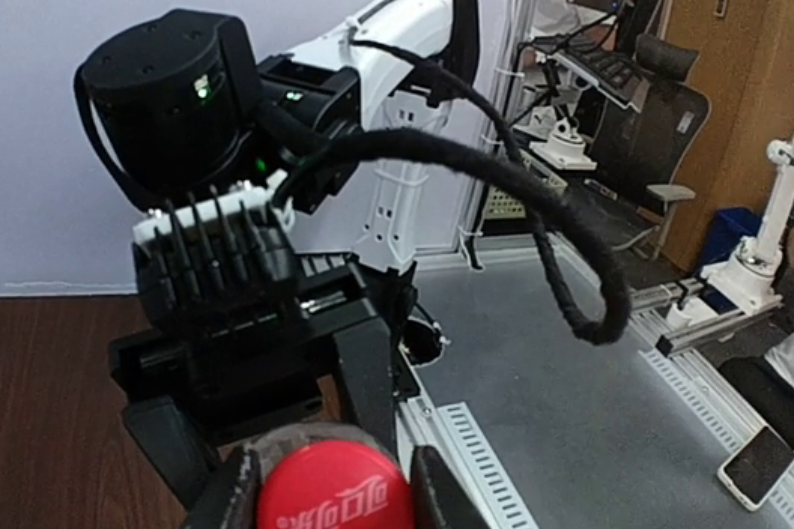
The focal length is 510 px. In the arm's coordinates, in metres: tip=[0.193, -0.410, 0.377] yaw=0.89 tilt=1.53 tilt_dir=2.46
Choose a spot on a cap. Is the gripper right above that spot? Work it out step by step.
Cap: pixel (334, 501)
Where the gripper would land: (334, 470)
Offset right in the picture: about -0.001 m
Offset up in the picture: about -0.012 m
Picture right, in the arm's axes = (cos(yaw), sin(yaw)) = (cos(0.89), sin(0.89)) = (0.629, 0.777)
Picture up, in the arm's axes = (-sin(yaw), cos(yaw)) = (-0.777, 0.629)
Move = offset right * picture right + offset up * picture up = -0.001 * (0.629, 0.777) + (-0.012) * (-0.777, 0.629) = (0.009, -0.008) m
Target = tip + move = (0.193, -0.410) + (0.009, -0.008) = (0.202, -0.418) m
Distance to move = sqrt(0.009^2 + (-0.008)^2) = 0.012 m
Lined up (within 0.02 m)? 0.012 < 0.02, so yes
